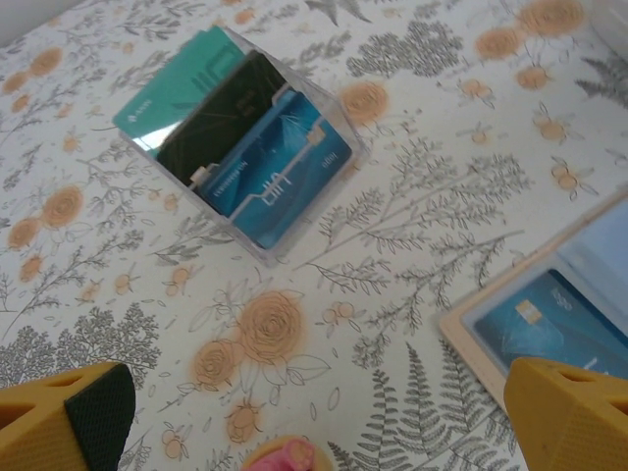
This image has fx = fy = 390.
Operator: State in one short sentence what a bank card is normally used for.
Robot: It is normally used to pay for things or withdraw cash.
Operator: Measure the sideways offset of the blue credit card located at (549, 329) from the jaws. Give it in cm.
Robot: 11.9 right
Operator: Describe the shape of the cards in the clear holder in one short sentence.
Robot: They are flat rectangles with rounded corners.
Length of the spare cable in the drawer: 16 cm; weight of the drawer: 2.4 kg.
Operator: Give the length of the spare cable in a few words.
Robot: 16 cm
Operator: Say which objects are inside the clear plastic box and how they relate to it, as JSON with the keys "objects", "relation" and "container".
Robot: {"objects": "cards", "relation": "in", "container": "clear plastic box"}
